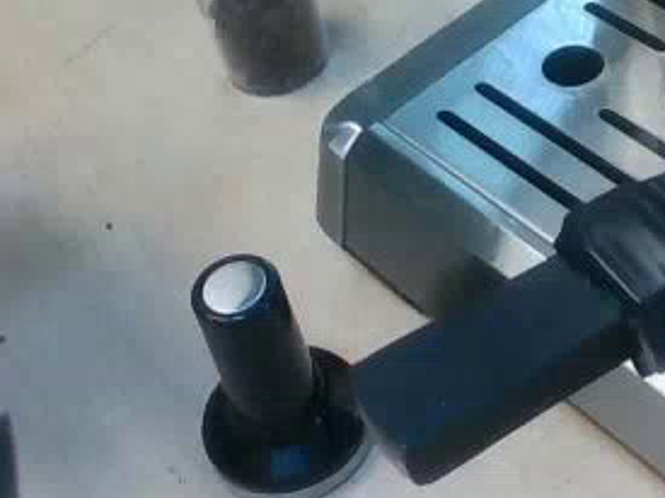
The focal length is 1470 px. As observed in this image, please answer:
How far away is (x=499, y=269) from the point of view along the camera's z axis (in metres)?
0.404

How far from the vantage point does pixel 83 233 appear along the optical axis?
0.521 metres

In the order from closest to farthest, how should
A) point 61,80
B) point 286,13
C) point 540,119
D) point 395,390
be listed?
point 395,390, point 540,119, point 286,13, point 61,80

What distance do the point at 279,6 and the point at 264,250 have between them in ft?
0.290

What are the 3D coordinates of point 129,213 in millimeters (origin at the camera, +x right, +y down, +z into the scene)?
(-71, -12, 523)

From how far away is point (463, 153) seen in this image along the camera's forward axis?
42.9cm

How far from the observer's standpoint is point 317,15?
0.541 meters

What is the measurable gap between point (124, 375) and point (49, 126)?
5.11 inches

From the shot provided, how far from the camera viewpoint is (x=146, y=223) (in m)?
0.518

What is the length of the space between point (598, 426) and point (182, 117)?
0.208 m

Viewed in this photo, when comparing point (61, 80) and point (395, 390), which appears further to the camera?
point (61, 80)

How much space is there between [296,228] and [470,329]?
0.247 m

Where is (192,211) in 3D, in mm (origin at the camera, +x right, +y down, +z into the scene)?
(-49, -13, 517)

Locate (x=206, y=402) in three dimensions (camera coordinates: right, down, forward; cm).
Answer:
(-3.7, 4.6, 44.4)

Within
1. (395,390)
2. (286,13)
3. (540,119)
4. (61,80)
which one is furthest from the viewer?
(61,80)

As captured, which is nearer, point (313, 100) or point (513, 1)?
point (513, 1)

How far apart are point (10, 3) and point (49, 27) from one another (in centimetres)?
2.8

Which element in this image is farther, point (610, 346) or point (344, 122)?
point (344, 122)

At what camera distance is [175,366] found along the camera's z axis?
0.473m

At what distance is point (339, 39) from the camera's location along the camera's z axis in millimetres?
562

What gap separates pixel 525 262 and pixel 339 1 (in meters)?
0.211

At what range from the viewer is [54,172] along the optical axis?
546 mm

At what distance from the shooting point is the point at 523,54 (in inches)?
17.78
